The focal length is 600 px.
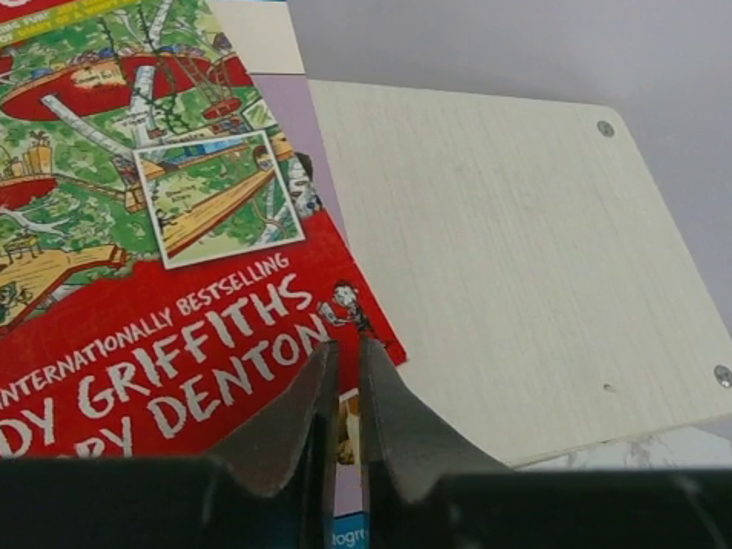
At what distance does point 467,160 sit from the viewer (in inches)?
12.33

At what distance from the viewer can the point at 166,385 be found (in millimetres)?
140

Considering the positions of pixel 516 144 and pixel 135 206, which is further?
pixel 516 144

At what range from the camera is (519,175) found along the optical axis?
322 millimetres

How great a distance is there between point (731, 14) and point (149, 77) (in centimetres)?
31.6

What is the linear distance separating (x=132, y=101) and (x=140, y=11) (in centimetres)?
3.7

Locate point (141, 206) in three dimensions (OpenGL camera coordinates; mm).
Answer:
(-59, 18, -158)

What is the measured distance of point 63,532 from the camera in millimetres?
32

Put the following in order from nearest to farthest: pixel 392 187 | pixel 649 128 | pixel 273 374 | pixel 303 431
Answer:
pixel 303 431 < pixel 273 374 < pixel 392 187 < pixel 649 128

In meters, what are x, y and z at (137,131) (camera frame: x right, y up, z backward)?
(-0.064, 0.040, -0.167)

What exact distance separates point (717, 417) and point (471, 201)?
16.0 centimetres

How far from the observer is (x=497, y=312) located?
0.896ft

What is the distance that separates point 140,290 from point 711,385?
28.1 cm

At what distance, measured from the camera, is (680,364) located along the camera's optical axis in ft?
0.99

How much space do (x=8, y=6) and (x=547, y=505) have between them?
0.21 meters

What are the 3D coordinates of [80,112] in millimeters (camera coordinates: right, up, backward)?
(-80, 45, -166)

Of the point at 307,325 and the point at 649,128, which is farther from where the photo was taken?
the point at 649,128

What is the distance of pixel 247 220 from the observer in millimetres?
164

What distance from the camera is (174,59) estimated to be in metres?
0.18

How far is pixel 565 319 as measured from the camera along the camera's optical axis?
286 millimetres

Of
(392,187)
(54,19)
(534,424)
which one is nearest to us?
(54,19)

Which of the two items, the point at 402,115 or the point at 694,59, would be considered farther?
the point at 694,59

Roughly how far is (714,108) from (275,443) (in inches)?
15.49
